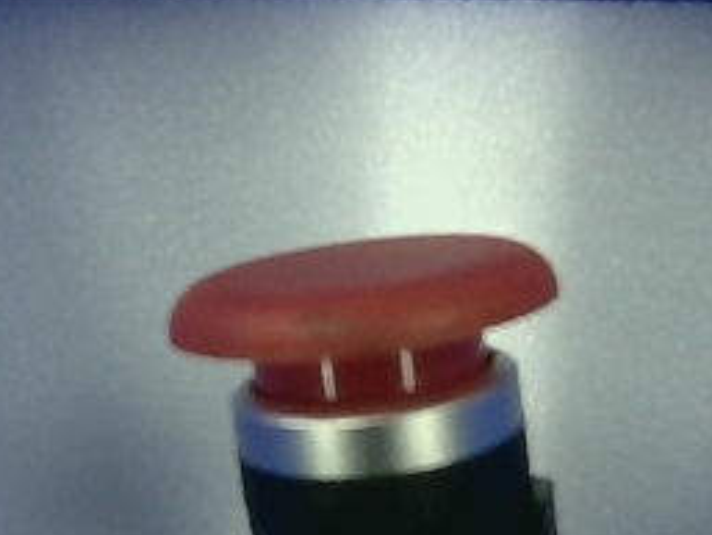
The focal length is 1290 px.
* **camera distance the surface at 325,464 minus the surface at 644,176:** -49 millimetres
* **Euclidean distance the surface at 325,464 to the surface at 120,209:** 65 millimetres
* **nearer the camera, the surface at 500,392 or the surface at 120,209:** the surface at 500,392
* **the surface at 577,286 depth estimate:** 182 millimetres
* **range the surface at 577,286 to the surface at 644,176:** 18 millimetres
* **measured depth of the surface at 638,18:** 177 millimetres
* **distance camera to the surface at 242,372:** 184 millimetres
